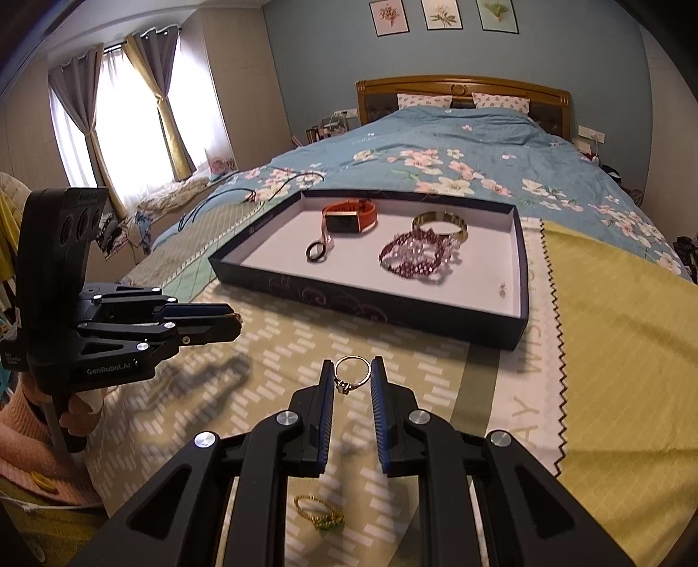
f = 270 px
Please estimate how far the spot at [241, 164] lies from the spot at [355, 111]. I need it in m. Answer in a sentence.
That's roughly 1.19 metres.
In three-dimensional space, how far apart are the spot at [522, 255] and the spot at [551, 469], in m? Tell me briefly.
Somewhere around 0.16 metres.
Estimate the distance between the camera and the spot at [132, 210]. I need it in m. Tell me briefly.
Close to 1.63 metres.
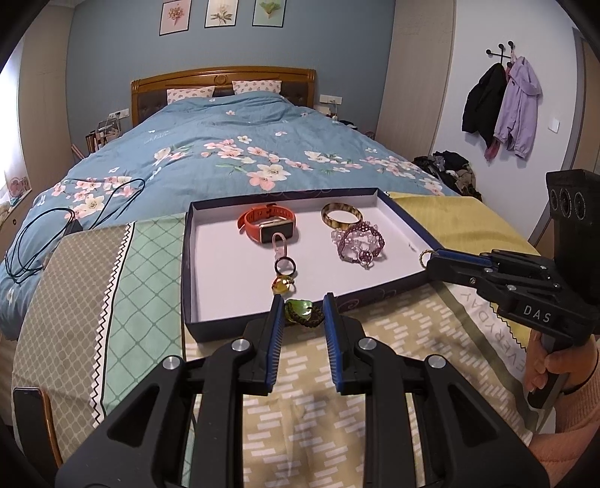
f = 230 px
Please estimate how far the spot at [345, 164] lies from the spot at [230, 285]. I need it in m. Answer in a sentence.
That's roughly 0.71 metres.
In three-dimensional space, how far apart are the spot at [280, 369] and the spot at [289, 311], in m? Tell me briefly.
Somewhere around 0.07 metres.
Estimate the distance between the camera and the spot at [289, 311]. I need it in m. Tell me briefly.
Close to 0.12 metres.
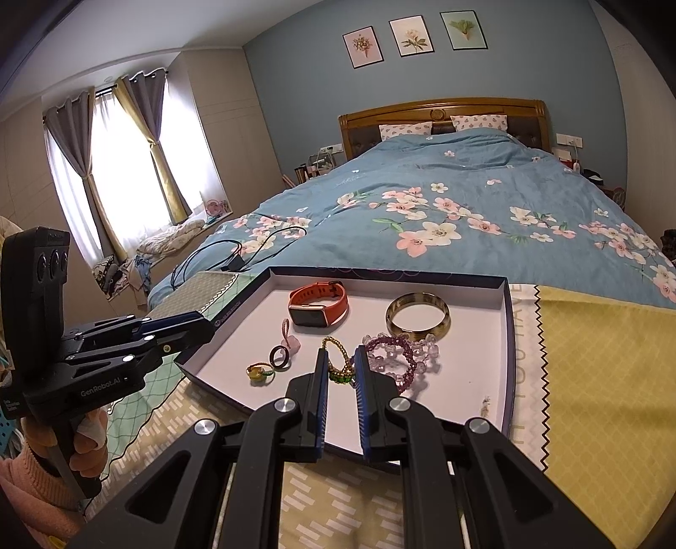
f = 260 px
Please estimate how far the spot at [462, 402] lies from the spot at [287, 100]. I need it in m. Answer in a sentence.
That's roughly 2.94 metres.
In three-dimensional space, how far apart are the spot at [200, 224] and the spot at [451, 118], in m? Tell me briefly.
Somewhere around 2.31 metres.
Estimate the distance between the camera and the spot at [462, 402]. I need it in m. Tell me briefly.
Close to 0.16 metres.
